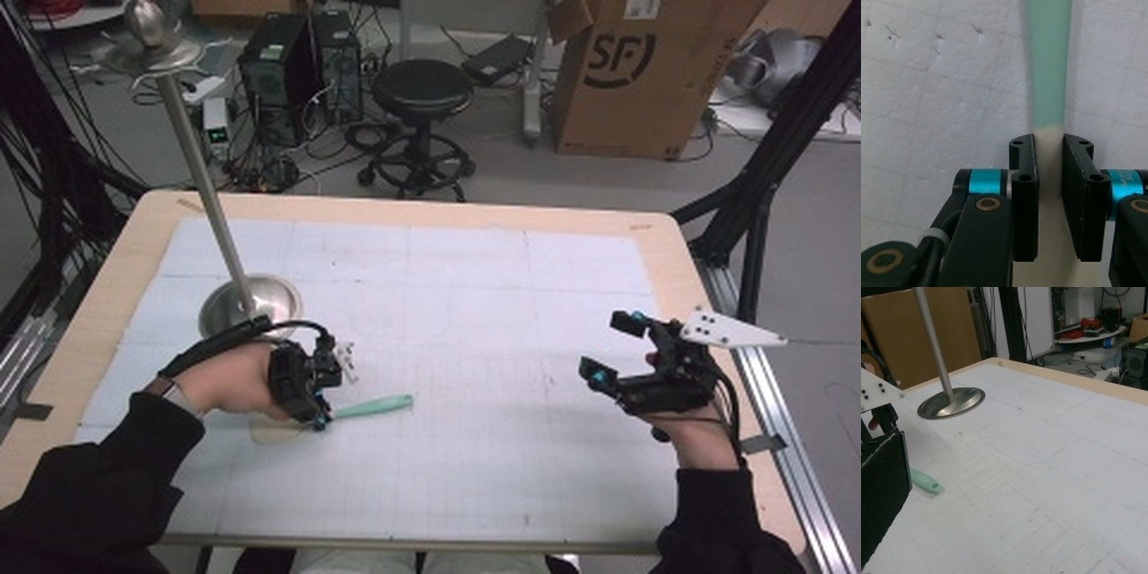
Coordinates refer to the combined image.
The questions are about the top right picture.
<question>Find the depth of the teal handle @ (x=1048, y=59). No need to be exact.</question>
<answer>About 4 in.</answer>
<question>Check whether the distance from the camera to the surface at (x=1127, y=81) exceeds 2 in. Return a boolean.</question>
<answer>True</answer>
<question>Find the depth of the surface at (x=1007, y=109). No need to be exact.</question>
<answer>About 4 in.</answer>
<question>Tell me the distance from the viewpoint to the surface at (x=1073, y=98). No need to be exact.</question>
<answer>About 4 in.</answer>
